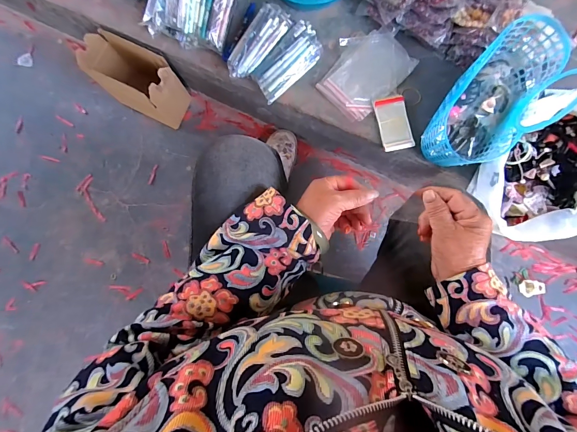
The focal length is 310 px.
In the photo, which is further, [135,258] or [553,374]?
[135,258]

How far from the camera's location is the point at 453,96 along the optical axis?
61.6 centimetres

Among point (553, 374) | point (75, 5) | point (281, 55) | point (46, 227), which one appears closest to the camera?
point (553, 374)

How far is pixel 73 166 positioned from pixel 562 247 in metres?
1.36

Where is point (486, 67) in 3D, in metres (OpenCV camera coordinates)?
(0.402, -0.300, 0.629)

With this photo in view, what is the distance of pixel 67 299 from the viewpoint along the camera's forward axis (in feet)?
2.89

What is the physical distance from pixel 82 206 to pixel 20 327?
0.38 m

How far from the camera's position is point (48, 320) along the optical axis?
88.8 centimetres

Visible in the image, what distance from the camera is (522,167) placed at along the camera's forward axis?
24.53 inches

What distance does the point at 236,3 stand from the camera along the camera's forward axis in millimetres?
701

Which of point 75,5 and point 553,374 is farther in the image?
point 75,5

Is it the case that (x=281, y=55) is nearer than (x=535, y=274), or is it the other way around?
(x=281, y=55)

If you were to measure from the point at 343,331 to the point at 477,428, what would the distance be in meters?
0.12

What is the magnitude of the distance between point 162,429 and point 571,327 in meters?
1.06

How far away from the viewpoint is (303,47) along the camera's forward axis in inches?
26.11

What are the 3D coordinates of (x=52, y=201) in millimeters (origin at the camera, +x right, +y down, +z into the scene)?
(-677, -42, 892)

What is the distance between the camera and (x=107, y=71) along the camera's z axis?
2.653ft

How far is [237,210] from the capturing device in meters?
0.38

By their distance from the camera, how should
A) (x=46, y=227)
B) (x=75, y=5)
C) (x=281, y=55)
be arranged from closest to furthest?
(x=281, y=55), (x=75, y=5), (x=46, y=227)

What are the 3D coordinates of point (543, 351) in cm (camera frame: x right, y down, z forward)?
(25.4, 13.5, 30.9)

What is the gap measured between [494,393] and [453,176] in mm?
559

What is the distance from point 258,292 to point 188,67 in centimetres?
64.7

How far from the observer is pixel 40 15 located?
0.86 metres
